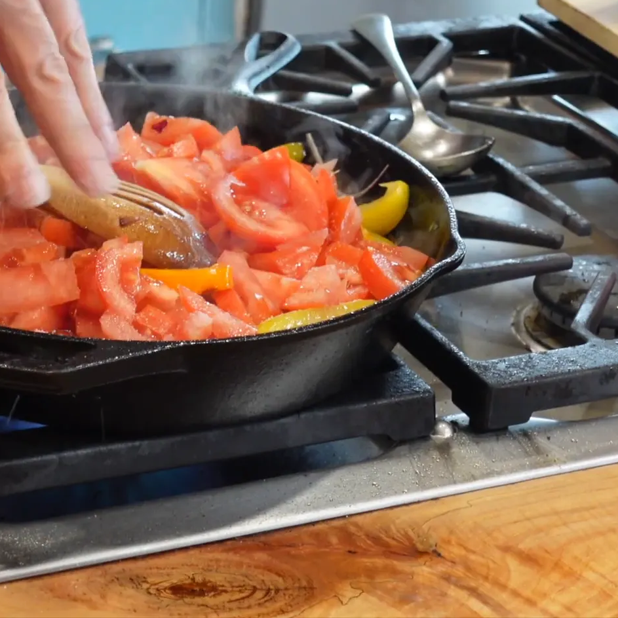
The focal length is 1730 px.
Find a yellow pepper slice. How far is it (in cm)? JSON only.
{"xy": [310, 316], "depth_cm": 80.4}
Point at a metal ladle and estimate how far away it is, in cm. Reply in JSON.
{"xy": [426, 124], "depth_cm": 106.2}
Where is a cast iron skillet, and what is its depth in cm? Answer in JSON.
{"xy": [141, 366], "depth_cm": 71.4}
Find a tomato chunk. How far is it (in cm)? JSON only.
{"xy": [21, 287], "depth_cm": 78.1}
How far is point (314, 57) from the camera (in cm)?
119.1
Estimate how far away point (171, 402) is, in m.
0.75
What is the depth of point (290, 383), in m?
0.76
